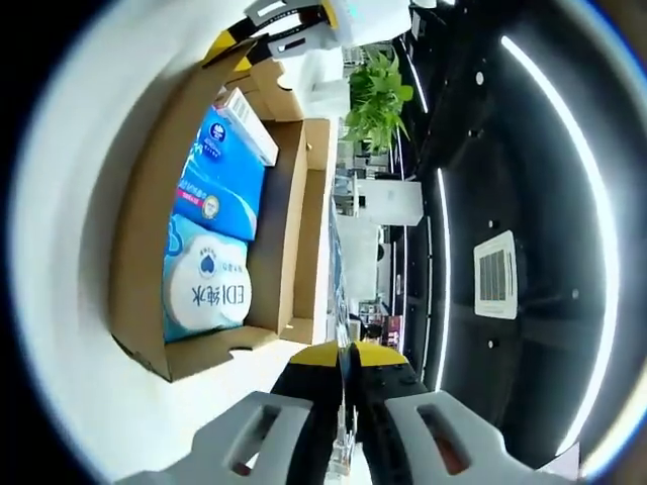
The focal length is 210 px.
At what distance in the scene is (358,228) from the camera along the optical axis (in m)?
1.17

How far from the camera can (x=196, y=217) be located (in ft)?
0.45

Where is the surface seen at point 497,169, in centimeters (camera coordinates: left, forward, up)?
(-207.2, 203.2, 99.5)

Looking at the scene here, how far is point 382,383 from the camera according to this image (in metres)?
0.07

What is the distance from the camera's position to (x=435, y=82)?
3.22 metres

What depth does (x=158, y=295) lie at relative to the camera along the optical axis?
7.4 centimetres

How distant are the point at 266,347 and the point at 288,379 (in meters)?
0.13

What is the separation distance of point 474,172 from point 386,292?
3852 millimetres

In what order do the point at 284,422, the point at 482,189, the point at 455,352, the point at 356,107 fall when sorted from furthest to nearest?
the point at 455,352 → the point at 482,189 → the point at 356,107 → the point at 284,422

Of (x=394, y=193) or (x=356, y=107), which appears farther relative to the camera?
(x=394, y=193)

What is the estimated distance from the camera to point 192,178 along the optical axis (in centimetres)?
12.3

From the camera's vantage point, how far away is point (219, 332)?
15.8cm

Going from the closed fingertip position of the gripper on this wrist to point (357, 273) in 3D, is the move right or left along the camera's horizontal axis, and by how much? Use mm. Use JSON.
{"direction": "right", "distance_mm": 97}

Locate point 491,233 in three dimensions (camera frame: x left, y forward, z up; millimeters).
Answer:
(-2001, 2225, 160)

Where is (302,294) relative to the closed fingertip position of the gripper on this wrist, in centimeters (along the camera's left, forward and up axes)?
(7.3, 24.4, -3.1)

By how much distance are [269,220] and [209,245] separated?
101 mm

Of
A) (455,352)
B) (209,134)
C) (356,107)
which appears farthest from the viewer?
(455,352)

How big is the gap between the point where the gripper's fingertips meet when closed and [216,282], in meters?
0.12

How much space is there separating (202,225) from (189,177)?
4.2 centimetres

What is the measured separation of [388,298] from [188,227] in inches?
225.96

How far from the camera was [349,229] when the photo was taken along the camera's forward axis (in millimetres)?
1166

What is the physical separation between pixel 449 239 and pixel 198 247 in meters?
3.95

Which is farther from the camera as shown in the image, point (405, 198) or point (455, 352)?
point (405, 198)

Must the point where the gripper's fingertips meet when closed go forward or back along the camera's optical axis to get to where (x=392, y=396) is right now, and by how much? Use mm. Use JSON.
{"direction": "back", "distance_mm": 68}

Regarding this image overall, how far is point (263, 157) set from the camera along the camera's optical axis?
8.92 inches

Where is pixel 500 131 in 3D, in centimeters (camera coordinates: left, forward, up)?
(-210.7, 182.4, 147.5)

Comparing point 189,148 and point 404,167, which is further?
point 404,167
